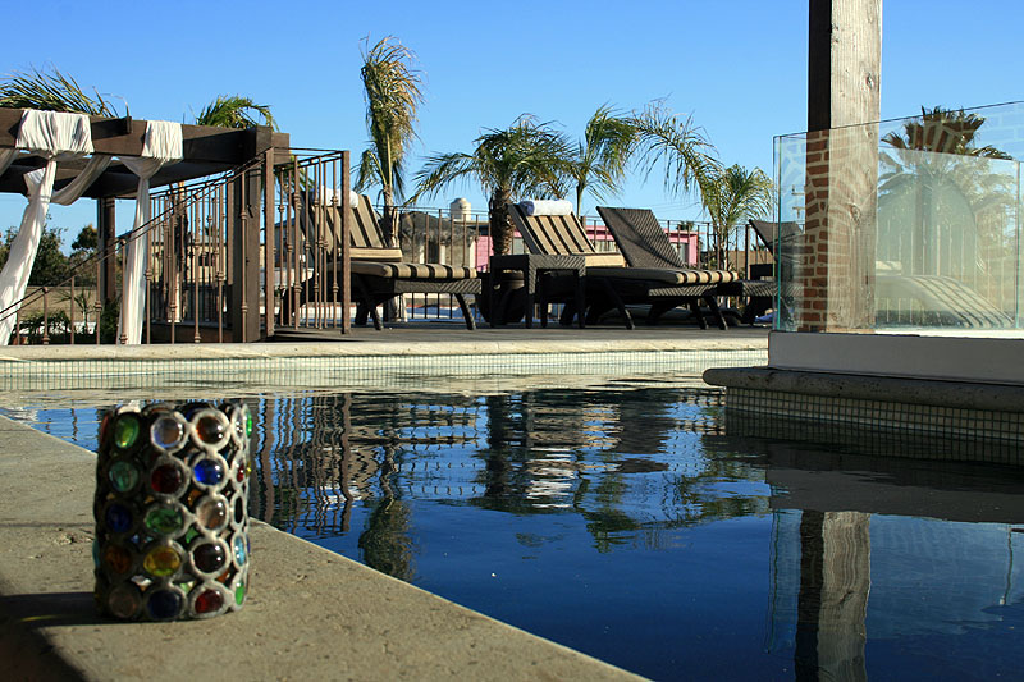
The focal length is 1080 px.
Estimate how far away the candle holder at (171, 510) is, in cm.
163.7
